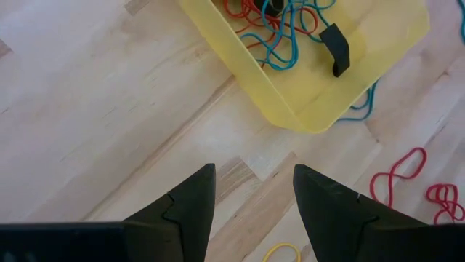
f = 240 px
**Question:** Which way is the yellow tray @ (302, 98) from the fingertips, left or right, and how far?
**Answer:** Probably 6.5 centimeters right.

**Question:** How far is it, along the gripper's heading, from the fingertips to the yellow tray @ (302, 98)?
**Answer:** That'd be 16.3 centimeters.

